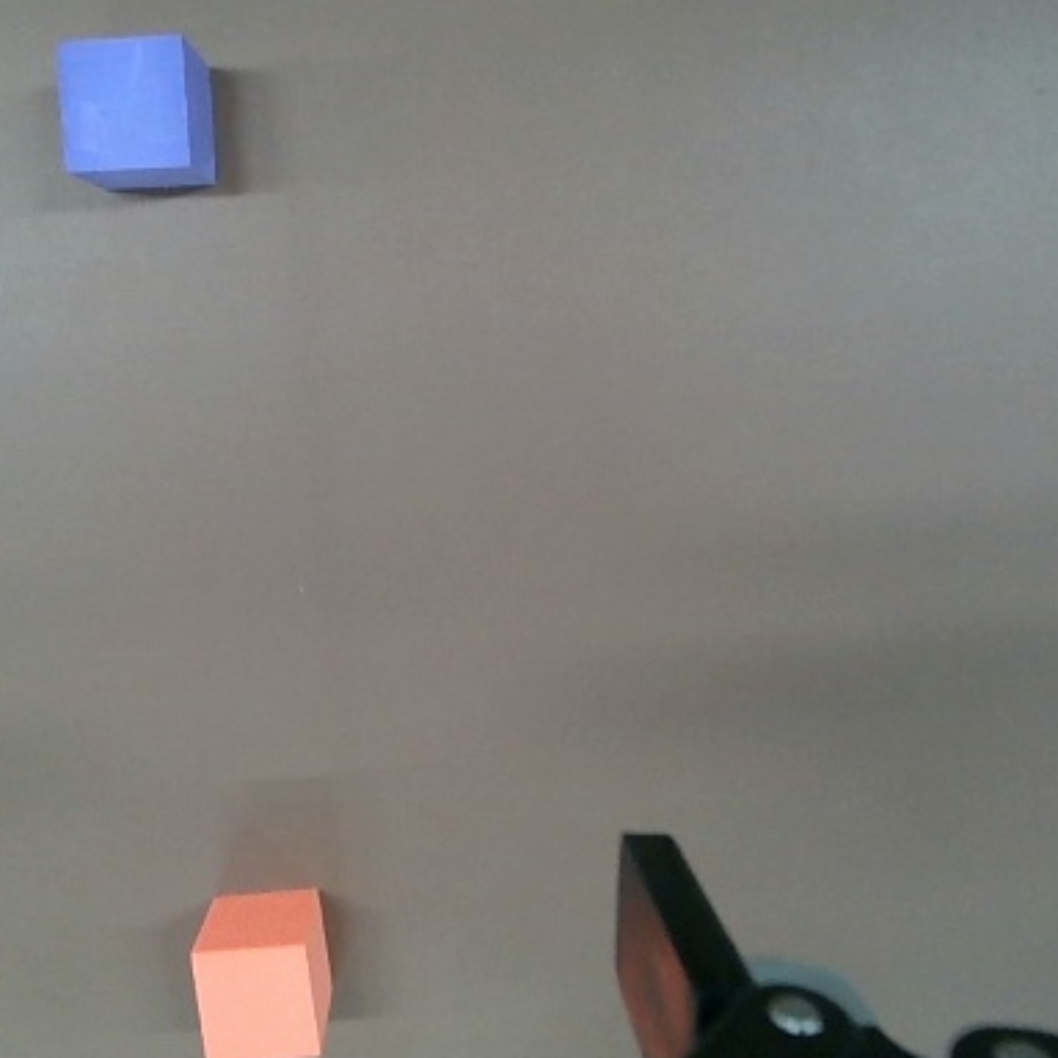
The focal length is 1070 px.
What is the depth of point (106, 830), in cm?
60.4
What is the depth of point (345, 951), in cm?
60.8
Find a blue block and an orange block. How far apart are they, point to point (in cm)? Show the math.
Blue block: at (136, 95), depth ≈ 49.5 cm
Orange block: at (263, 984), depth ≈ 55.0 cm
Difference across the image ≈ 44.5 cm
Depth difference = 55.0 - 49.5 = 5.5 cm
Straight-line distance = sqrt(difference across the image^2 + depth difference^2) = sqrt(44.5^2 + 5.5^2) = 44.8 cm
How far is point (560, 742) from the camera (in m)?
0.587
